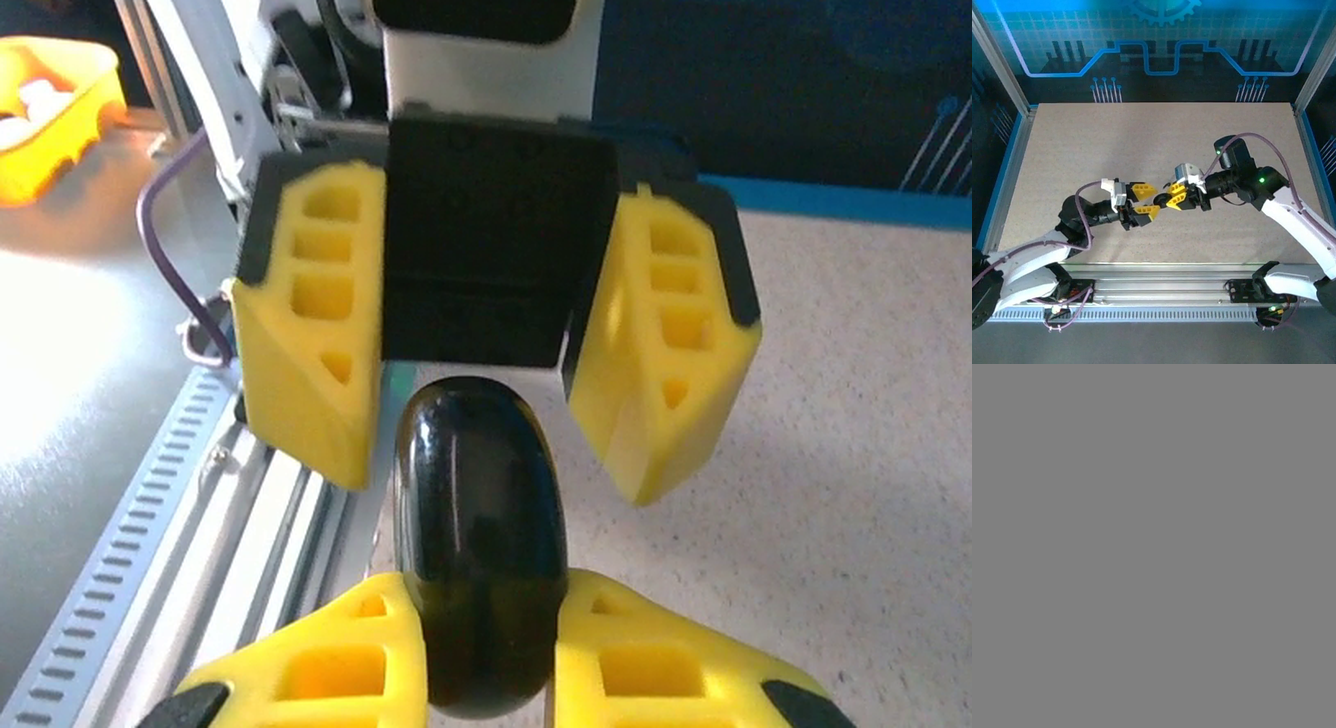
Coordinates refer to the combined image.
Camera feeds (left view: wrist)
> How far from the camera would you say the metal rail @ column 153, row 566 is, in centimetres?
38.6 cm
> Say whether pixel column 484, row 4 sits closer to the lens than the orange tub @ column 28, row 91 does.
Yes
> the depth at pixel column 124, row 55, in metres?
0.716 m
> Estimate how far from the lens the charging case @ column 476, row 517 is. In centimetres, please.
7.7 cm
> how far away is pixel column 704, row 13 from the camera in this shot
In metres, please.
0.611 m
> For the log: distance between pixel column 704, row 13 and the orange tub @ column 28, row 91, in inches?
29.1 in
